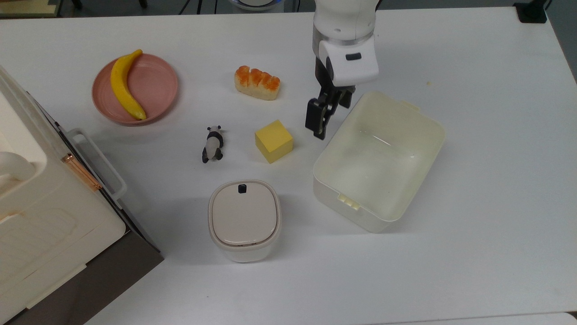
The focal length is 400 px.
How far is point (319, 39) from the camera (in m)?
0.568
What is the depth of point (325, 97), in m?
0.651
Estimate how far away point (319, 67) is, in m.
0.622
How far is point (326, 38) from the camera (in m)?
0.556
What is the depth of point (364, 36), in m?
0.553
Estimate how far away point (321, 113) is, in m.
0.649
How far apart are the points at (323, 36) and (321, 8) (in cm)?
3.8
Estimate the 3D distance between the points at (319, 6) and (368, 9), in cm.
6.4
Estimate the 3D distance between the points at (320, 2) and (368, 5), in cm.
6.2
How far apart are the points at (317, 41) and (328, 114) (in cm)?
13.9
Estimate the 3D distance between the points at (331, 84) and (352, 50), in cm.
7.6
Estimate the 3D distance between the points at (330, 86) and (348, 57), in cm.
8.6
